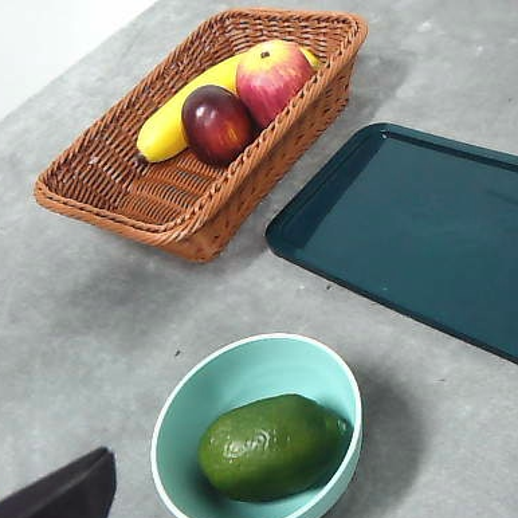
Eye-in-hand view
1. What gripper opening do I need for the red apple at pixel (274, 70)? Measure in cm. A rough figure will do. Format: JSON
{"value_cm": 7}
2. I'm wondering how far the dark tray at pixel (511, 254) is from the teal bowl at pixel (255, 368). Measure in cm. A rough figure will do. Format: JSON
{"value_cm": 19}
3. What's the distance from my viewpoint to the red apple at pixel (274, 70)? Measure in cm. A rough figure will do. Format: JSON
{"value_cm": 51}
